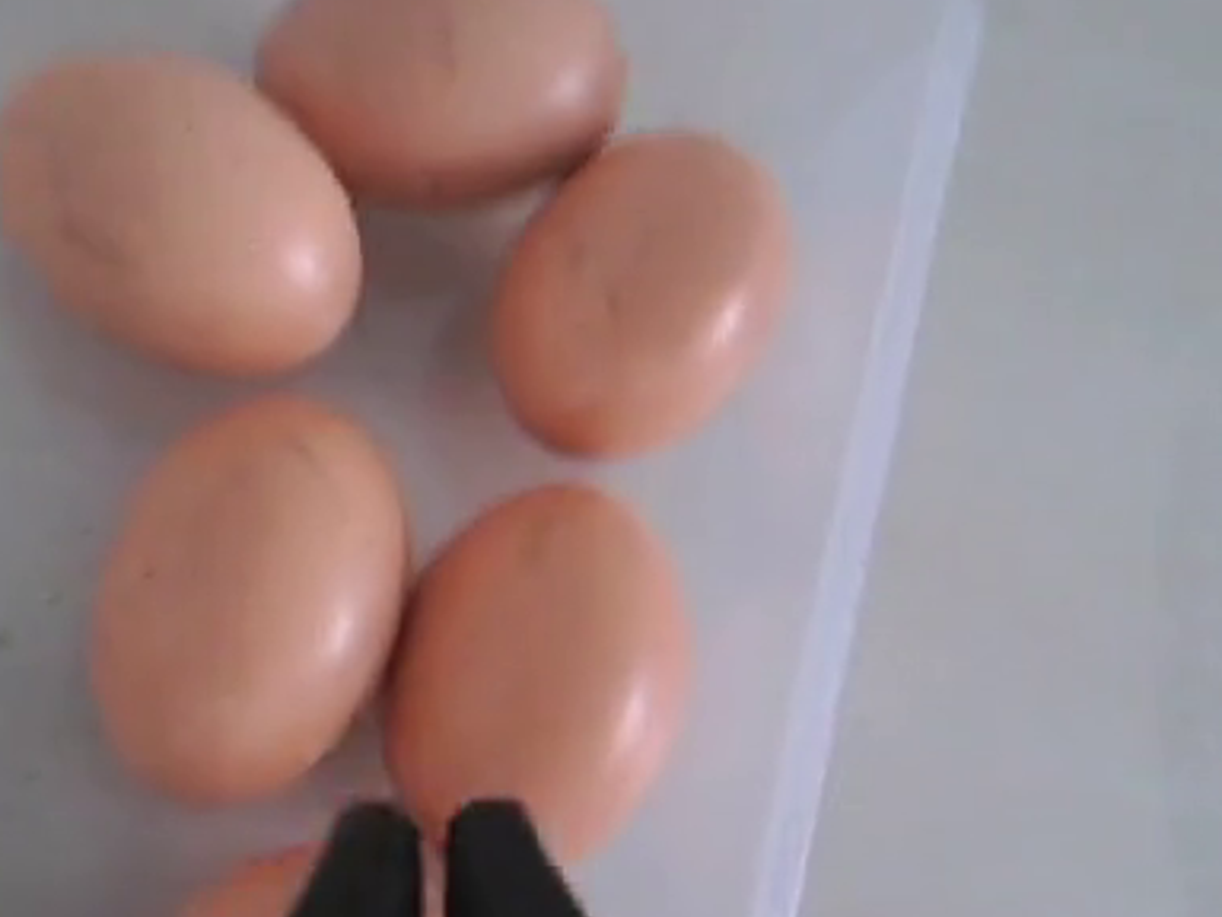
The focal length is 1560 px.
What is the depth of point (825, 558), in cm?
27.4
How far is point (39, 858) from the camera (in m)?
0.227
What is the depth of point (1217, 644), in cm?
28.8
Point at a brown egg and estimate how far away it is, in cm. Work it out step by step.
Location: (167, 202)
Edges: (39, 76), (316, 353)
Apparent span = √((316 - 39)² + (353 - 76)²) = 392 px
True span ≈ 5.3 cm
Distance = focal length × true span / apparent span = 1560 × 5.3 / 392 = 21.1 cm
